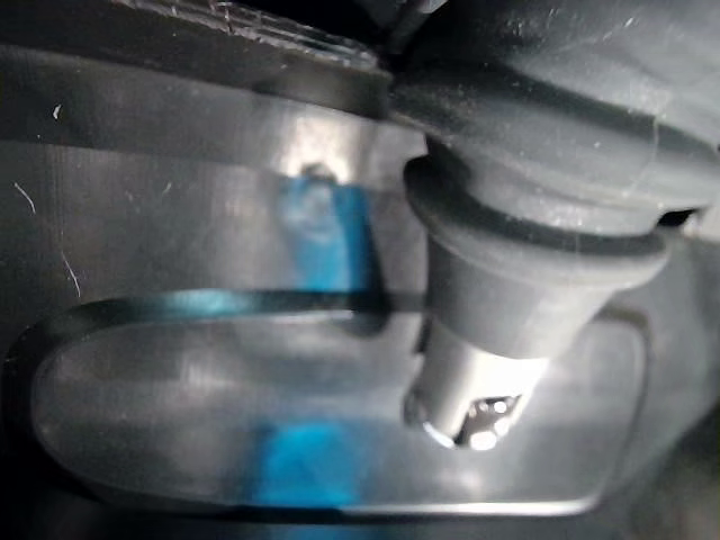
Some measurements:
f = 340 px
distance from camera to the surface at <108, 93>?
Answer:
86 mm
what's the real distance the surface at <239, 68> to the surface at <35, 135>
Answer:
56 mm
Taking depth into account, what's the distance between the surface at <108, 93> and the surface at <115, 132>?
Answer:
9 mm
What is the distance between the camera and the surface at <105, 79>?
Answer:
85 mm
Tell me how far into the scene the surface at <62, 111> sits, measured from the camera.
Answer:
86 mm
Find the depth of the surface at <115, 132>.
Answer:
91 mm
